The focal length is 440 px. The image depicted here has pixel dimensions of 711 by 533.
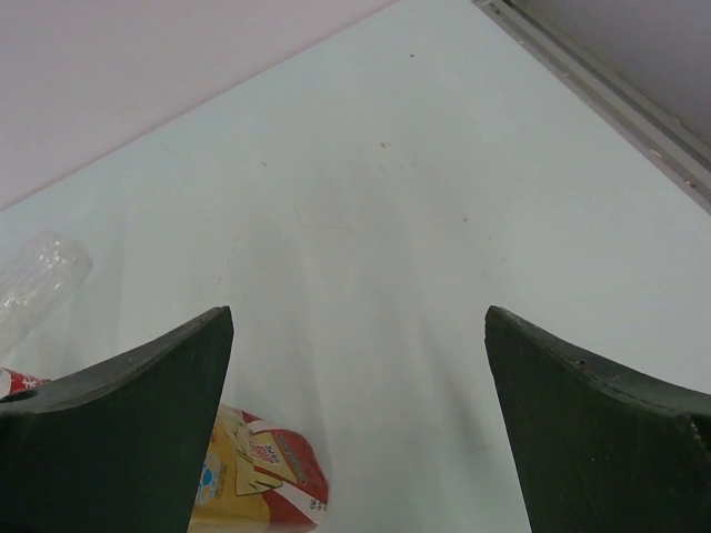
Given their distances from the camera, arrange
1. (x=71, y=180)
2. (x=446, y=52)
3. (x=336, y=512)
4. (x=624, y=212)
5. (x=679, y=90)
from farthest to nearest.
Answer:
1. (x=71, y=180)
2. (x=446, y=52)
3. (x=679, y=90)
4. (x=624, y=212)
5. (x=336, y=512)

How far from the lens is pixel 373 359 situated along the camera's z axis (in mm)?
321

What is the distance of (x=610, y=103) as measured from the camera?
0.381 m

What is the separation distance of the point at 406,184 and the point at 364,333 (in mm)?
147

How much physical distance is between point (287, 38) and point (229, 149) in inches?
7.10

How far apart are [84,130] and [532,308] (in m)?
0.599

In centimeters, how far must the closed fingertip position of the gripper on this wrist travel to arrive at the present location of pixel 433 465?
17.0

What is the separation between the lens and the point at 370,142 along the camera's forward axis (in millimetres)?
442

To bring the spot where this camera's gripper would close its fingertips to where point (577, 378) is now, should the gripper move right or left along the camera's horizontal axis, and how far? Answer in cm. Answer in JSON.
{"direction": "right", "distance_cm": 4.4}

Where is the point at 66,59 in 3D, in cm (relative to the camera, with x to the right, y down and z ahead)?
(-34.7, -24.8, 50.6)

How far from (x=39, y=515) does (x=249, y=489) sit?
0.148m

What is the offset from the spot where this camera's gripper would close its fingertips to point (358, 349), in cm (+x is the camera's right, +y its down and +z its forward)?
(0.0, 4.4, 18.0)

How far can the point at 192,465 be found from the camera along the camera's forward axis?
116 mm

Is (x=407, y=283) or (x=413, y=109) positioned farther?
(x=413, y=109)

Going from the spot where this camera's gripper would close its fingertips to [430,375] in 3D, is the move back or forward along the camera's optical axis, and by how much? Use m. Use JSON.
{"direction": "forward", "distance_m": 0.152}

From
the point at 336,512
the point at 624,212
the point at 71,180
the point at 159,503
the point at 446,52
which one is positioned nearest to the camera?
the point at 159,503

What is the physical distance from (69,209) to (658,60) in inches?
26.58

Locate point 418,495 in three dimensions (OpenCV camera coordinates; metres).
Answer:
(0.036, 0.140, 0.266)

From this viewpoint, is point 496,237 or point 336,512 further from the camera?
point 496,237

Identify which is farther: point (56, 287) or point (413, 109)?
point (56, 287)

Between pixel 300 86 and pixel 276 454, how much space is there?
442mm

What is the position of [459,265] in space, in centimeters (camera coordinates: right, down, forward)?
(7.7, -0.3, 33.8)

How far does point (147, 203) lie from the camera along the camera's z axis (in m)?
0.512

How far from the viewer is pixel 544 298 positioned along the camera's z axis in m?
0.303

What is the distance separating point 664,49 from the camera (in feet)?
1.202

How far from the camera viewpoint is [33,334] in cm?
45.9

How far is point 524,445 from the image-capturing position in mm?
113
